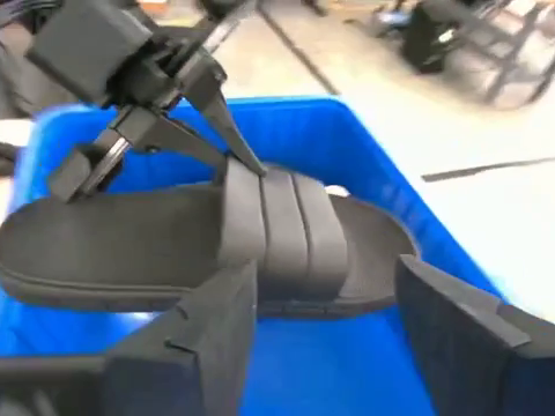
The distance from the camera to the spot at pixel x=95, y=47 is 19.7 centimeters.
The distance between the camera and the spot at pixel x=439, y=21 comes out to 313.0 centimeters.
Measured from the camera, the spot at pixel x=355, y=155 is 55.8 centimeters away.
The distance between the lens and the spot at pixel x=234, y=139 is 24.6 centimeters.
